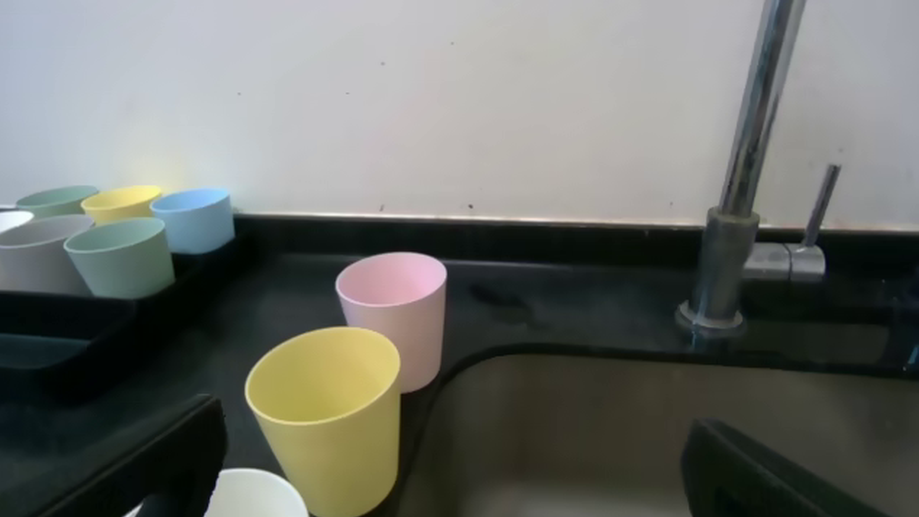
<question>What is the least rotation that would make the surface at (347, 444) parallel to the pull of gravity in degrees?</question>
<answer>Approximately 3 deg</answer>
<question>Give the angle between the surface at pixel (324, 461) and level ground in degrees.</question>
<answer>Approximately 86 deg</answer>
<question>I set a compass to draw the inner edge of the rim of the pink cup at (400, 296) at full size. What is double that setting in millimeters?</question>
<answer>Approximately 67 mm</answer>
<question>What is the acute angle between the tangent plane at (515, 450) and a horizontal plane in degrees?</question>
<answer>Approximately 2 deg</answer>
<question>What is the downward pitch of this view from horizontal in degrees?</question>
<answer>Approximately 27 deg</answer>
